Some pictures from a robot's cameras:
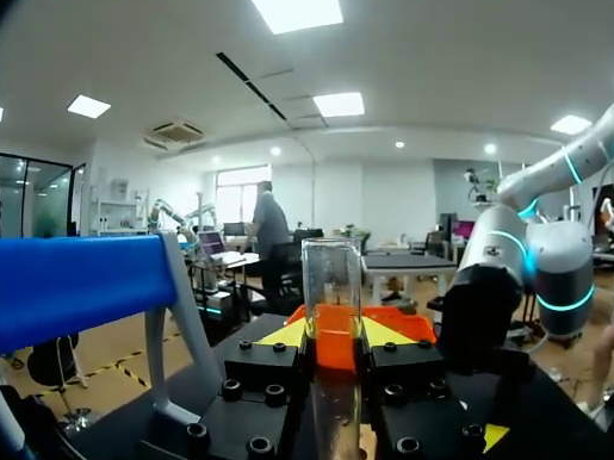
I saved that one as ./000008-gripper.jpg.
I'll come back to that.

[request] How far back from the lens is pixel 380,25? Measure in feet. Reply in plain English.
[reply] From where the picture was taken, pixel 380,25 is about 4.9 feet away.
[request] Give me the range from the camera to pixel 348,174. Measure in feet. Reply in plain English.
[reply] The distance from the camera to pixel 348,174 comes out to 17.0 feet.
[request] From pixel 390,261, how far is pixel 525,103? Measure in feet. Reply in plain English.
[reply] The direct distance between pixel 390,261 and pixel 525,103 works out to 9.4 feet.
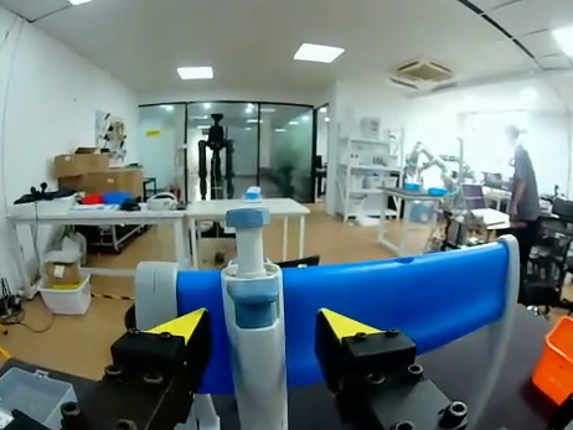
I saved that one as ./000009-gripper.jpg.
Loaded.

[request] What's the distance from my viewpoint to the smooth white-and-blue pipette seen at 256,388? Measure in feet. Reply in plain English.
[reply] The smooth white-and-blue pipette seen at 256,388 has a depth from the camera of 0.3 feet.
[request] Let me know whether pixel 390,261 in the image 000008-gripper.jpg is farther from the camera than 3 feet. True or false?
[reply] True.
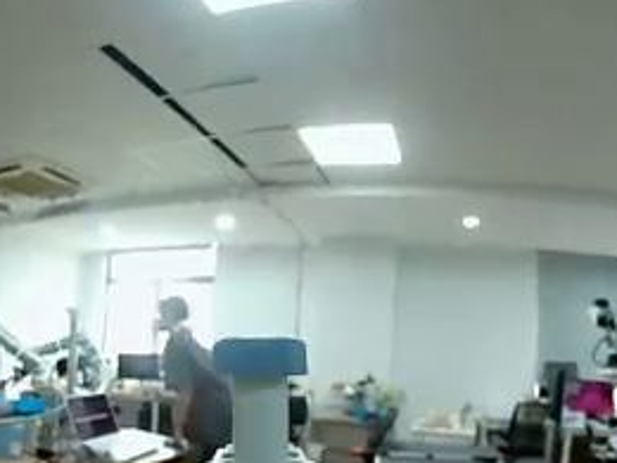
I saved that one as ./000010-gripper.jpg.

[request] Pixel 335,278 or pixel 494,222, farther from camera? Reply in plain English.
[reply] For pixel 335,278 versus pixel 494,222, the deeper object is pixel 335,278.
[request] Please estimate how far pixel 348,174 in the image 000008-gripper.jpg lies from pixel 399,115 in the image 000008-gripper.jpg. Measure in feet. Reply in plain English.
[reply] Pixel 348,174 in the image 000008-gripper.jpg and pixel 399,115 in the image 000008-gripper.jpg sit about 6.9 feet from each other.
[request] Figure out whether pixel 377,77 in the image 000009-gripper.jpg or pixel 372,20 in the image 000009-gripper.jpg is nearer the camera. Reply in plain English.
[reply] Depth-wise, of pixel 372,20 in the image 000009-gripper.jpg and pixel 377,77 in the image 000009-gripper.jpg, the nearer is pixel 372,20 in the image 000009-gripper.jpg.
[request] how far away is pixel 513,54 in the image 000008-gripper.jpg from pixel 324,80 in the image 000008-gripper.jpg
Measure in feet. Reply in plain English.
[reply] The distance from pixel 324,80 in the image 000008-gripper.jpg to pixel 513,54 in the image 000008-gripper.jpg is 6.7 feet.
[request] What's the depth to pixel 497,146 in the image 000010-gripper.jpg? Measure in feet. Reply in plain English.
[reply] Looking through the camera, pixel 497,146 in the image 000010-gripper.jpg is about 10.5 feet away.
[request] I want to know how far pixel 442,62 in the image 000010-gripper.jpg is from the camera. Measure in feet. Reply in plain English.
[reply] The distance between the lens and pixel 442,62 in the image 000010-gripper.jpg is 7.8 feet.
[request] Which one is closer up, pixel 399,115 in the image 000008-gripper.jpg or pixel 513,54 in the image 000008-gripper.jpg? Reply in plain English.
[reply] Looking at pixel 399,115 in the image 000008-gripper.jpg and pixel 513,54 in the image 000008-gripper.jpg, what sits nearer the lens is pixel 513,54 in the image 000008-gripper.jpg.
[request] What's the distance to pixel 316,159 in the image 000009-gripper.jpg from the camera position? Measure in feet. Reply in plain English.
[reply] Looking through the camera, pixel 316,159 in the image 000009-gripper.jpg is about 19.6 feet away.
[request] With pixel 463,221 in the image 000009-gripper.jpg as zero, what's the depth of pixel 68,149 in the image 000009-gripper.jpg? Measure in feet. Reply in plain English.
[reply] Taking pixel 463,221 in the image 000009-gripper.jpg as the reference, pixel 68,149 in the image 000009-gripper.jpg is farther away by 2.6 feet.
